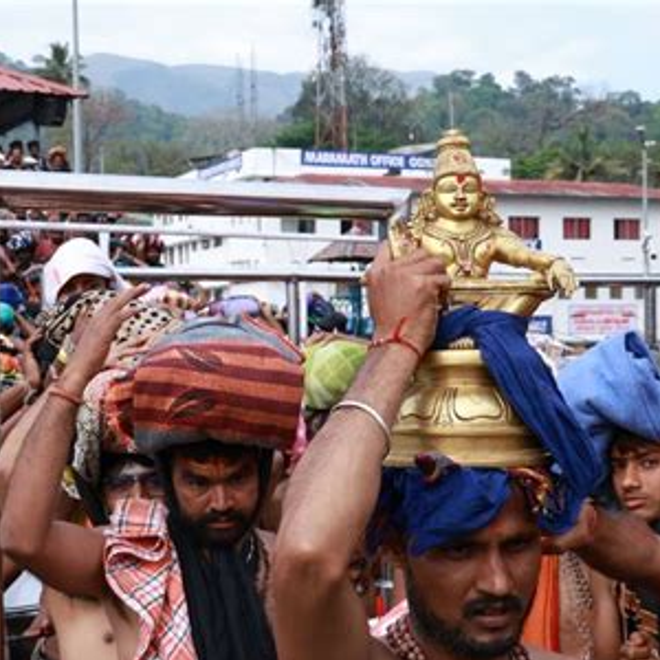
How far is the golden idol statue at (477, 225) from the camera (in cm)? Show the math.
Endpoints: (440, 137), (570, 296)
True size ≈ 28.6 cm
Size in pixels = √((570 − 440)² + (296 − 137)²) = 205 px
Focal length ≈ 1340 px
Distance = focal length × true size ÷ size in pixels = 1340 × 28.6 ÷ 205 = 186.9 cm
